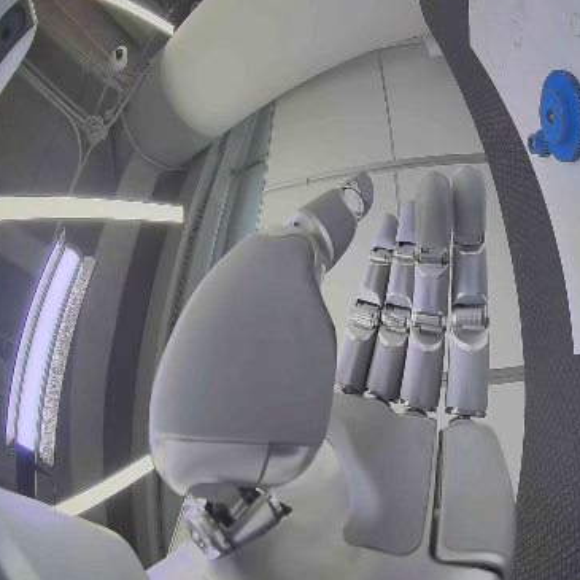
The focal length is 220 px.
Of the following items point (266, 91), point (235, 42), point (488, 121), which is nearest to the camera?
point (488, 121)

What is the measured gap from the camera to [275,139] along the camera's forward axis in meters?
1.47

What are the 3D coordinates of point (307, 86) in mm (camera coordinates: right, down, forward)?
(99, -1303, 1429)

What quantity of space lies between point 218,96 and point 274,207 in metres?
0.78

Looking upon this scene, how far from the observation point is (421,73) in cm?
94.2

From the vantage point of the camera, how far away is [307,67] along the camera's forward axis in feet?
3.46

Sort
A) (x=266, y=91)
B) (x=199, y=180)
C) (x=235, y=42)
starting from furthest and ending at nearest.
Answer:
(x=199, y=180), (x=266, y=91), (x=235, y=42)

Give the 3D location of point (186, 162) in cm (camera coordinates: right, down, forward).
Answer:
(-109.5, -101.5, 196.6)

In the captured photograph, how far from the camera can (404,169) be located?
0.94 meters

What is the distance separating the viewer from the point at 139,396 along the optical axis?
1.49m

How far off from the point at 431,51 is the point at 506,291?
4.134ft

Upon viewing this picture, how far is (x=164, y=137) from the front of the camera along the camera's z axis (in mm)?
1501

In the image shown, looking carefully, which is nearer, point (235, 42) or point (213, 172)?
point (235, 42)

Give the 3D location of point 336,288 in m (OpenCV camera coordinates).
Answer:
(0.211, -0.005, 0.980)

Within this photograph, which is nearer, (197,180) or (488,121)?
(488,121)

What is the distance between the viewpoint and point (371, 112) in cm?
109.5

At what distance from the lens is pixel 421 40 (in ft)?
3.06

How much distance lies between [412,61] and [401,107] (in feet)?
1.37

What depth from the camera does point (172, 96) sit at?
1.20 meters

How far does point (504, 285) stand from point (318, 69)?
1.41m

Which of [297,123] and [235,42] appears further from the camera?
[297,123]

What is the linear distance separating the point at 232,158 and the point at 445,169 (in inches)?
80.86

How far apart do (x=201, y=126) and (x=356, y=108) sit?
118.8 cm
